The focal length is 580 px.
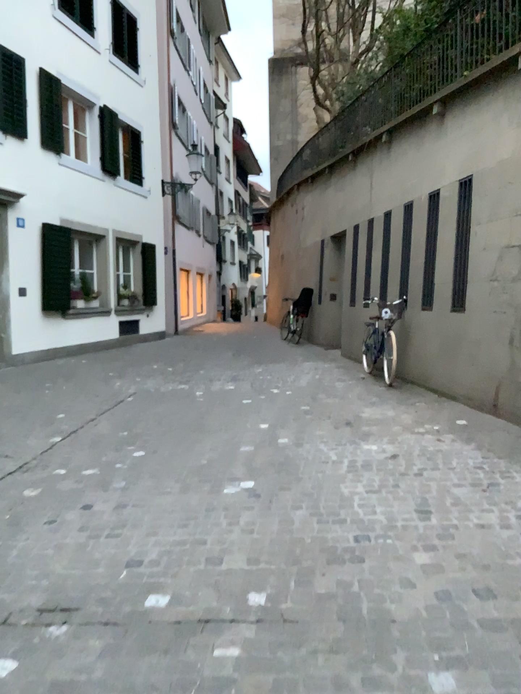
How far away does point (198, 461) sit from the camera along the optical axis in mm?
4672

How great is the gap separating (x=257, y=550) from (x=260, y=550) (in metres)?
0.01

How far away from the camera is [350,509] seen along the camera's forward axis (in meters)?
3.50

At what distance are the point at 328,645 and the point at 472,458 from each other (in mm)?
2657

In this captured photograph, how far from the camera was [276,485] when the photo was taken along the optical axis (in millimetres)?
4020

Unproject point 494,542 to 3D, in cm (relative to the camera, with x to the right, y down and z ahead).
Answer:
(120, 104, 299)

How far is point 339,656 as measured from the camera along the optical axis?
2.11 metres

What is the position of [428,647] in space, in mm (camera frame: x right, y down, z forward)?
(620, 1130, 2137)

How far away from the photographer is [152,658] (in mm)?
2125

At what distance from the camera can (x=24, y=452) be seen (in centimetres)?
498

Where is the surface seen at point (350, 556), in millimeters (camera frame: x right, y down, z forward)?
(449, 1072, 2891)

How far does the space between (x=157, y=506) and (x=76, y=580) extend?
945mm

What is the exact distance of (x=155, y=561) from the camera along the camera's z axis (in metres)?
2.93

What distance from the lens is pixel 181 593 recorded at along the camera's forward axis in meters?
2.59

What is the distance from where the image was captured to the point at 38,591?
269cm
